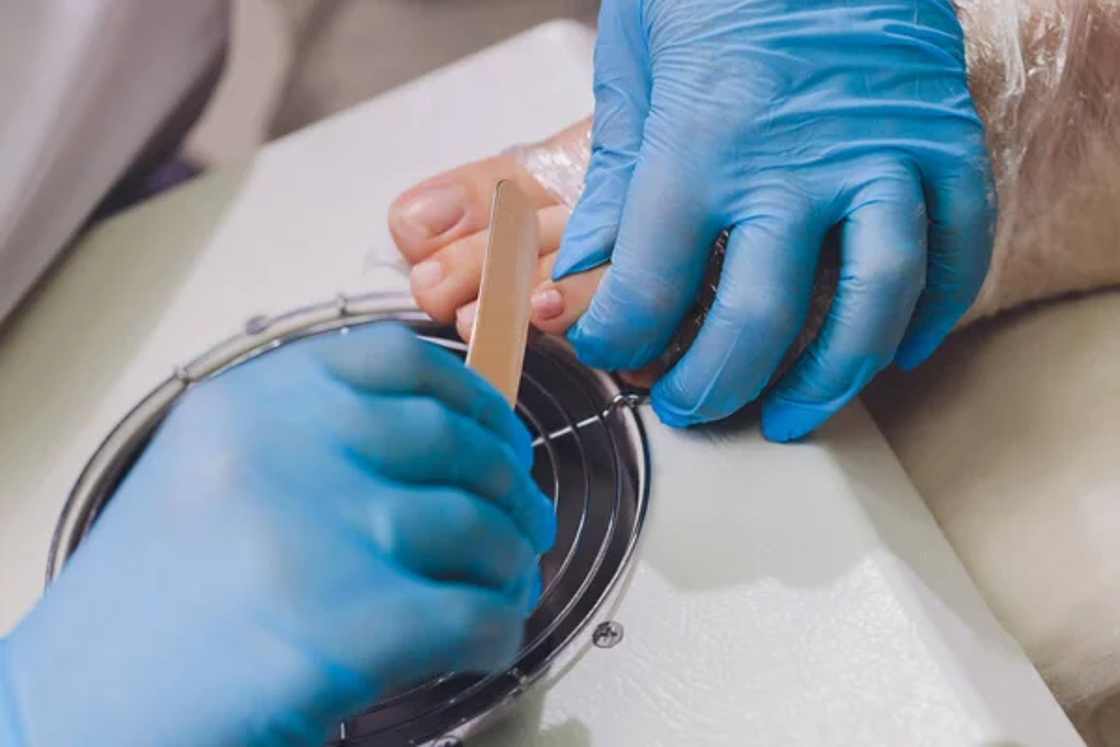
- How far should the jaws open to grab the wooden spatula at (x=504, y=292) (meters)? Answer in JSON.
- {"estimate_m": 0.015}
